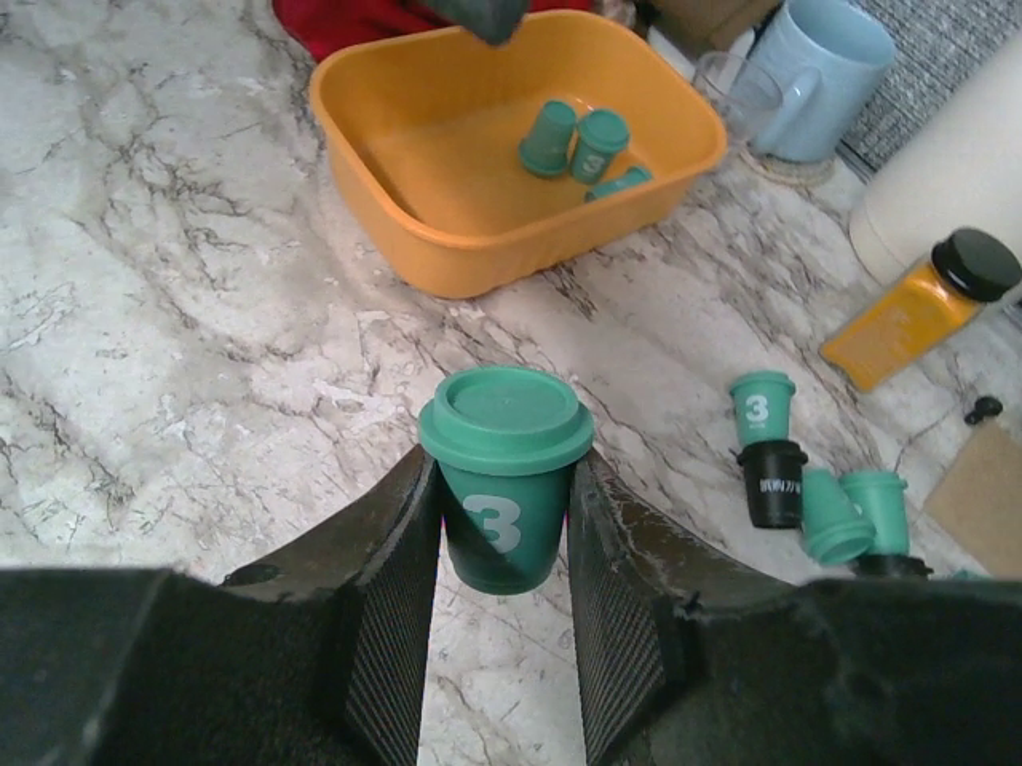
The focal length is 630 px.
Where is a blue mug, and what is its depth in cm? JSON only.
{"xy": [827, 55], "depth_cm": 43.4}
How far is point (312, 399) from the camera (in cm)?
31.8
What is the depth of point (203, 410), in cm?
30.3
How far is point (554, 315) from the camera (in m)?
0.382
